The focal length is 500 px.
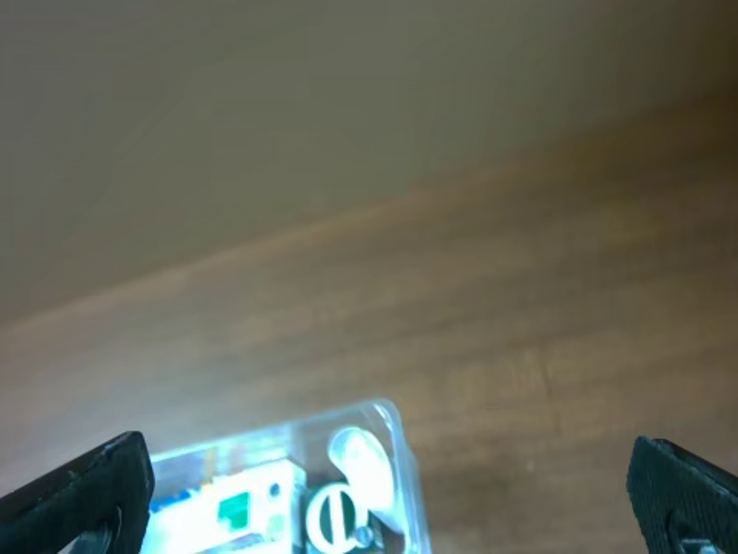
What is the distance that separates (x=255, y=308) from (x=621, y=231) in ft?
1.493

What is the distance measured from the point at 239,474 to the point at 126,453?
0.429 m

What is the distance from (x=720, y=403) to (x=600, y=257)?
185mm

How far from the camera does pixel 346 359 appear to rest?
1.851ft

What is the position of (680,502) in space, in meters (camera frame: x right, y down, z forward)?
(0.050, 0.036, 0.077)

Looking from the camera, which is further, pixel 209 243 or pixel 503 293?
pixel 209 243

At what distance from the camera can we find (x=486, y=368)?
0.499m

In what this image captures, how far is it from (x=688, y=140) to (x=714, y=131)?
33mm

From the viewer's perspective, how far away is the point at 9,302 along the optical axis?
30.99 inches

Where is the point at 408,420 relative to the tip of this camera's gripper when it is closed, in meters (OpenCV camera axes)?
(0.034, 0.109, 0.401)

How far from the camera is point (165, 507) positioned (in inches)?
18.41

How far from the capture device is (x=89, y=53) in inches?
19.80

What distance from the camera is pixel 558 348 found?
1.586 feet

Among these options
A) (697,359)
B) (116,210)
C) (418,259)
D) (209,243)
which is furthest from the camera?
(209,243)

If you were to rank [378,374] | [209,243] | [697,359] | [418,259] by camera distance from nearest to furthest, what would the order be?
[697,359]
[378,374]
[418,259]
[209,243]

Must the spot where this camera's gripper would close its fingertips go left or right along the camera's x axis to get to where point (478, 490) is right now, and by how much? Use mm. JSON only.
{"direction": "right", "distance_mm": 91}

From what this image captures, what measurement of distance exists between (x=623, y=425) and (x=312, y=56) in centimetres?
46.9

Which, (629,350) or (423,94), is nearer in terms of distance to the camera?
(629,350)

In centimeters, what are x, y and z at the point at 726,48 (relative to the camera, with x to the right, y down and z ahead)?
(42.5, -27.2, 55.8)

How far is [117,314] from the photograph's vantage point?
0.749 meters

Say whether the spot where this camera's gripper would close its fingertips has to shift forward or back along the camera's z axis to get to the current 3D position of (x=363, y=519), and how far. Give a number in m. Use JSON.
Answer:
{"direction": "forward", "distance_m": 0.331}

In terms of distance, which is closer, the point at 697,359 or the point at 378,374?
the point at 697,359

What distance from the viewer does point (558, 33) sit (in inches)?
20.73

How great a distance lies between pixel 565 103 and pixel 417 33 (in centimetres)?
21.4

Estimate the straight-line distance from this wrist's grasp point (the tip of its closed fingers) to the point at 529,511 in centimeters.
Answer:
37.7

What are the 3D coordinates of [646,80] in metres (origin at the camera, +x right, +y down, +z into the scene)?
(0.340, -0.240, 0.584)

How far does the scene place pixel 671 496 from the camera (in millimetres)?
79
